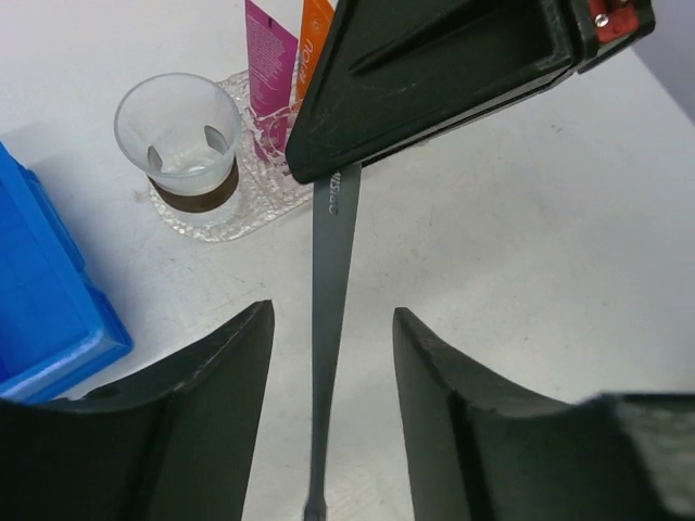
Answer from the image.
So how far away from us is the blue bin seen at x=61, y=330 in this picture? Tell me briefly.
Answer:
That's 33.9 cm.
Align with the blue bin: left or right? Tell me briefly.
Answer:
left
